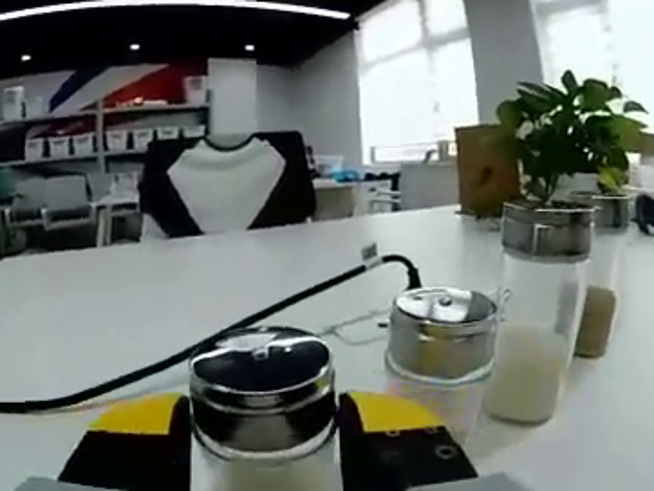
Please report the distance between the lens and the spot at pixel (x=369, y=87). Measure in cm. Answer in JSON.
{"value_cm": 392}
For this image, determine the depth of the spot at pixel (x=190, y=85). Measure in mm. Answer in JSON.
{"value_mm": 4279}
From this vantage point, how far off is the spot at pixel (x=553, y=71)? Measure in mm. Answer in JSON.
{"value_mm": 2064}
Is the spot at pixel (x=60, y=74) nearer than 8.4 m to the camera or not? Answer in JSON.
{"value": true}
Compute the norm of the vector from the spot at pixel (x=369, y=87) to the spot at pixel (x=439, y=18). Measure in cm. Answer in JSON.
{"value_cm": 126}
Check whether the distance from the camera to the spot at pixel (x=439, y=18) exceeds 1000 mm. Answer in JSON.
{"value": true}
